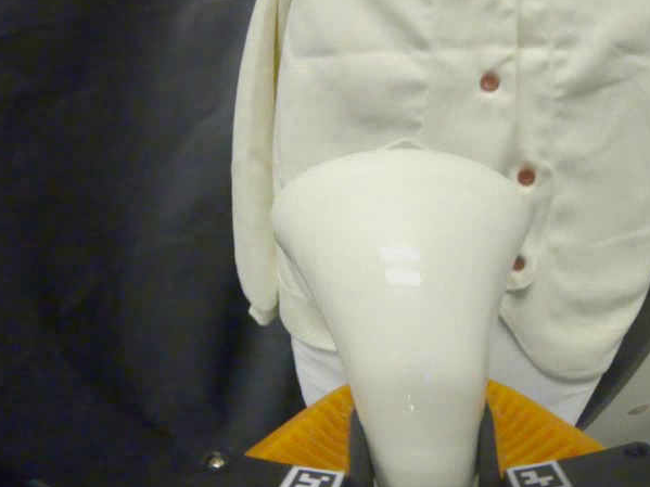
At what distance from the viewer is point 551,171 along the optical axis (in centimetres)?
19.2

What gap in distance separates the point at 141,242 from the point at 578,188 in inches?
21.21

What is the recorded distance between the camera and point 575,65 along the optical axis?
6.16 inches

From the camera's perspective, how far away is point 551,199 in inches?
7.90

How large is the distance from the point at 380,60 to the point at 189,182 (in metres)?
0.36

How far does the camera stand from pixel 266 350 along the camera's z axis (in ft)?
1.97

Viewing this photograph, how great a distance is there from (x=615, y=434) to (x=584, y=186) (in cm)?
47.5

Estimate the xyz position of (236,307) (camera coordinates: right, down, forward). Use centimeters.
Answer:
(-15.4, 12.0, 56.7)

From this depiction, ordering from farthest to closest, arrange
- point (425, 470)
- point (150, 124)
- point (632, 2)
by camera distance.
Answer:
point (150, 124)
point (632, 2)
point (425, 470)

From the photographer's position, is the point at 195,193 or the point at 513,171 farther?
the point at 195,193

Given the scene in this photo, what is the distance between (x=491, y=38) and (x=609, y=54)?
0.09 m

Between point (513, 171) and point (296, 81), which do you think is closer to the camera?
point (513, 171)

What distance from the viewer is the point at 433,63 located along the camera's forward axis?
0.650ft

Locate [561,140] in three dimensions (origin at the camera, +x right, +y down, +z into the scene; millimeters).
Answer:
(150, -79, 180)

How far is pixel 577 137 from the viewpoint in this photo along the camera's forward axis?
17.5cm

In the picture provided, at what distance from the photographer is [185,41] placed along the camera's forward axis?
386 mm

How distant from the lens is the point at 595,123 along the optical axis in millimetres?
166

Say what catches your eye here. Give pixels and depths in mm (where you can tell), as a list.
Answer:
- cream button-up shirt [474, 113]: 199 mm
- garment steamer [404, 286]
